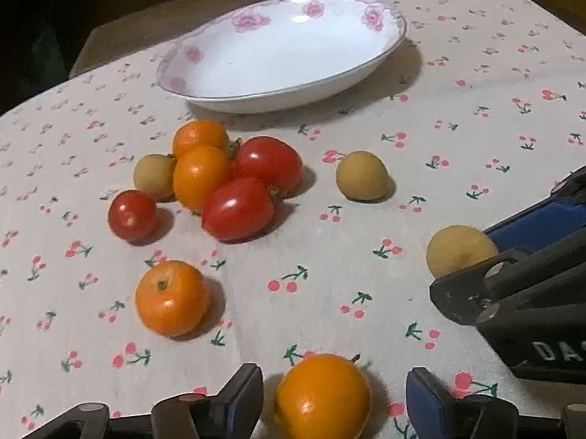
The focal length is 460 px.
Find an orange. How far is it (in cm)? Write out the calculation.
Position in the image: (322, 403)
Endpoints: (287, 437), (362, 372)
Apparent span = √((362 − 287)² + (437 − 372)²) = 99 px
Real span ≈ 3.2 cm
Depth = focal length × real span / apparent span = 460 × 3.2 / 99 = 14.9 cm
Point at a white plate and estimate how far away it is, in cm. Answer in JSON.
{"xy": [190, 58], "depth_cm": 33.5}
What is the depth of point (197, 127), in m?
0.246
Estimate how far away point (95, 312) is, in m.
0.208
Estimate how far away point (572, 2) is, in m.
0.691
